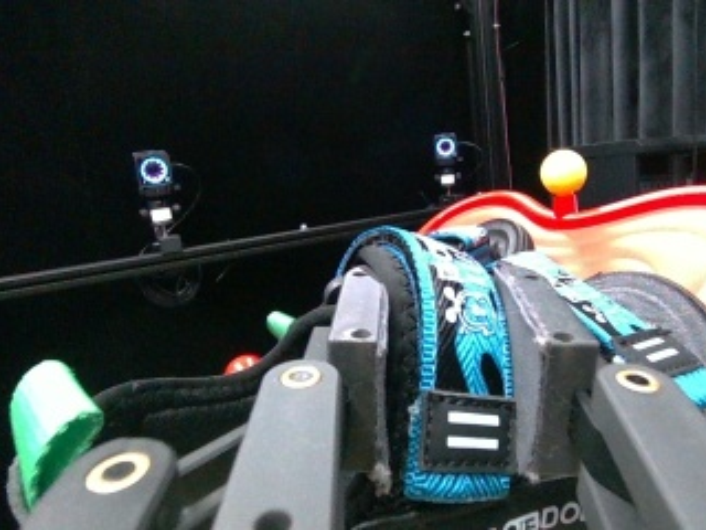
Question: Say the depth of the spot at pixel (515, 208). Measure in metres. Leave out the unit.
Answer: 0.403

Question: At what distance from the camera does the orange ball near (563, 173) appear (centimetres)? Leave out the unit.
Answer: 33.3

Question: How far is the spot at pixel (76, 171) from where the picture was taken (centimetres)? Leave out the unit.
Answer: 111.5

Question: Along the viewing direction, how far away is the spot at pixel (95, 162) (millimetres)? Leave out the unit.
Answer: 1128

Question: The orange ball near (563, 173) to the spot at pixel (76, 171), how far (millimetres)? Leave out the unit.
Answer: 1101

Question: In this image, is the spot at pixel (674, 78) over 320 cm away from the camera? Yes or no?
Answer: No

